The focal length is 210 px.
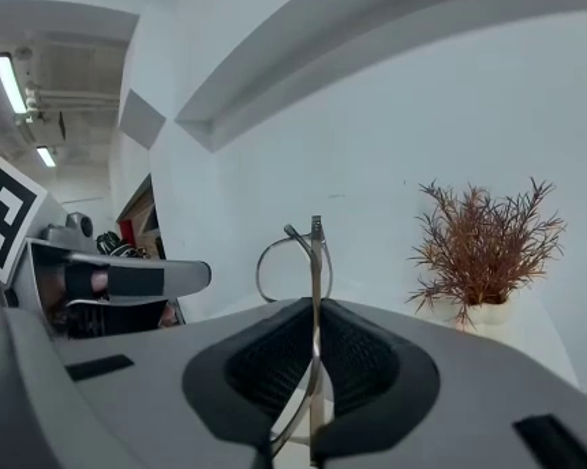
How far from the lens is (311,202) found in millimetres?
563

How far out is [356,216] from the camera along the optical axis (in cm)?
48.3

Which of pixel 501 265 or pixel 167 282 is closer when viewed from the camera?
pixel 167 282

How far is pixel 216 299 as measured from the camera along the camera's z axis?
0.883 meters

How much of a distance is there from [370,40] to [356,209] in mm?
418

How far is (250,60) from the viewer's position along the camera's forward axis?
1.535 feet

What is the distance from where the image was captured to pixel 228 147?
2.509 feet

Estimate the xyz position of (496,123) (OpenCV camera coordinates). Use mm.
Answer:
(369, -189, 232)

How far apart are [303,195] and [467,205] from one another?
407mm

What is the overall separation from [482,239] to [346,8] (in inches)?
22.68

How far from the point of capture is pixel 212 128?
2.689 ft

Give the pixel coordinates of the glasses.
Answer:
(302, 256)

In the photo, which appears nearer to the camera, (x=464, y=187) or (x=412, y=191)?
(x=464, y=187)

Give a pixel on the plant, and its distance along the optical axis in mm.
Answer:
(485, 240), 242 mm

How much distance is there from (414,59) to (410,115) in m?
0.129

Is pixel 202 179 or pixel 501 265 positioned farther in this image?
pixel 202 179

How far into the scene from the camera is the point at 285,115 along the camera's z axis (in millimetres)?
542

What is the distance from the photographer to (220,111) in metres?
0.751

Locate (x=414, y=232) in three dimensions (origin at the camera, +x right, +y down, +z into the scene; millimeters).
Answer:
(259, 3, 401)
